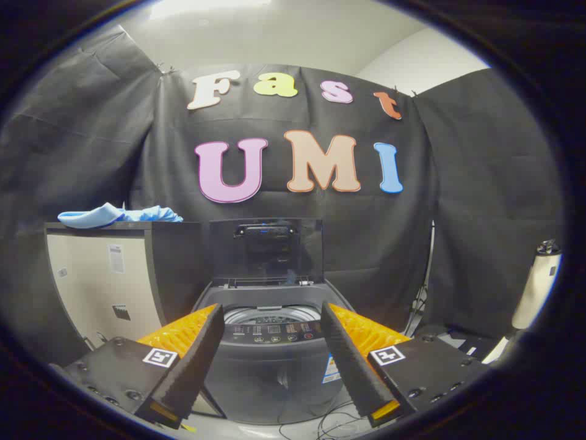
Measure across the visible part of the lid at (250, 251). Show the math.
True span ≈ 34.1 cm
Edge pixels: (210, 251), (322, 251)
Span in the image = 322 − 210 = 112 px
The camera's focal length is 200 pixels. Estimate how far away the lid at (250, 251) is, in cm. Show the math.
Depth = focal length × true span / span in the image = 200 × 34.1 / 112 = 60.9 cm
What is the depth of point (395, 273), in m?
0.86
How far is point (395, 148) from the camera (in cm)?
83.0
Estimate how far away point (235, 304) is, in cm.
53.7
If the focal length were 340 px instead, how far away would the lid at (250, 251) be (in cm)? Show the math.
Depth = focal length × true span / span in the image = 340 × 34.1 / 112 = 103.5 cm
